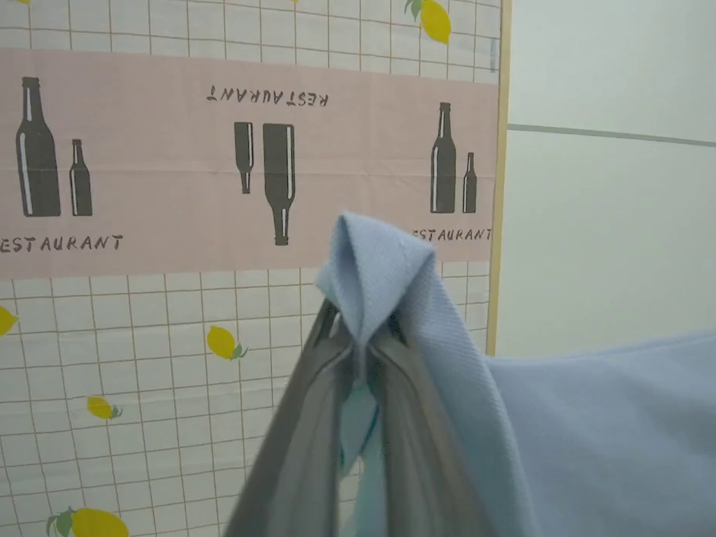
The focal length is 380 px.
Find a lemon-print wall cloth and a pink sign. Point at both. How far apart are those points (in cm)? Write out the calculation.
Lemon-print wall cloth: pixel (67, 396), depth ~ 53.4 cm
Pink sign: pixel (57, 164), depth ~ 49.0 cm
Gap across the image ~ 32.8 cm
Depth gap = 53.4 - 49.0 = 4.4 cm
Distance = sqrt(gap across the image**2 + depth gap**2) = sqrt(32.8**2 + 4.4**2) = 33.1 cm
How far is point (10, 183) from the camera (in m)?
0.479
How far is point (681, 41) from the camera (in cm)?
93.0
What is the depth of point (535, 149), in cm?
86.2
